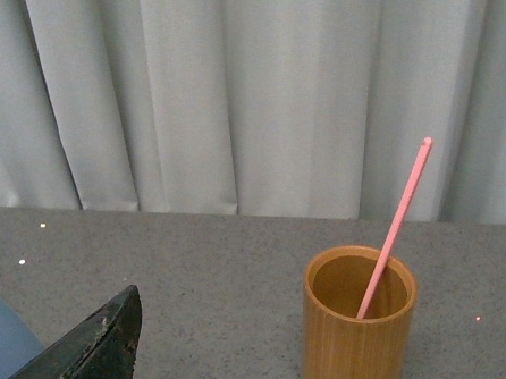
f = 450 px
I need the approach-axis distance from the fingertips to the cup at column 352, row 355. In millimeters, please.

140 millimetres

From what the wrist cam shows, up or down to be dead-on the cup at column 352, row 355?

Down

Where does the cup at column 352, row 355 sit, left or right, with respect to the gripper?

Right

